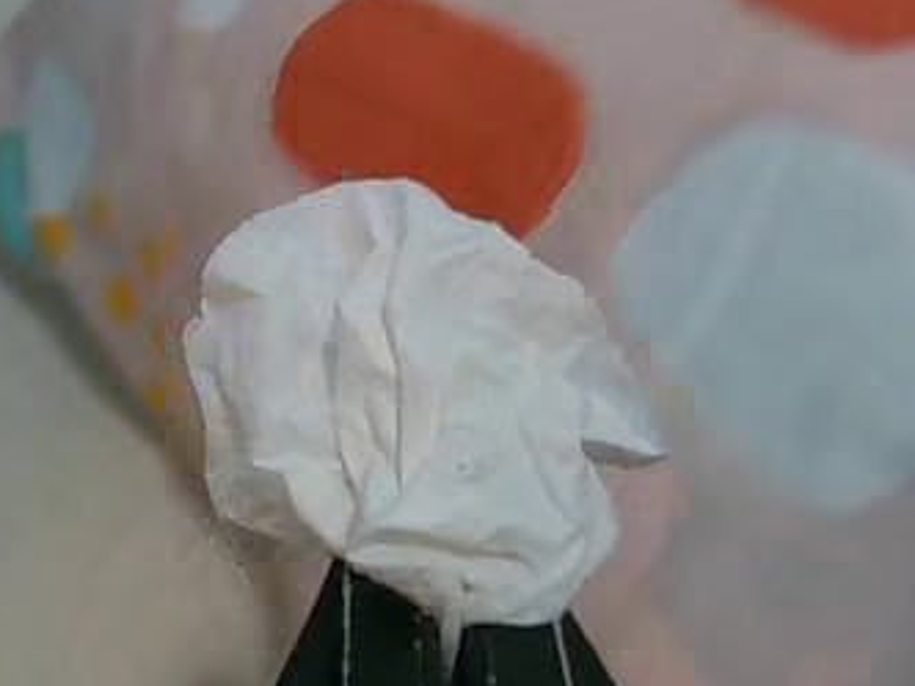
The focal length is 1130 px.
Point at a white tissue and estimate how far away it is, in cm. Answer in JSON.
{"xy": [412, 389], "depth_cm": 9.8}
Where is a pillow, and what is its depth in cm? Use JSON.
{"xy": [797, 4], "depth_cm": 18.0}
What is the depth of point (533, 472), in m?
0.093
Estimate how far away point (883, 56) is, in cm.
16.8
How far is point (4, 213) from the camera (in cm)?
35.5
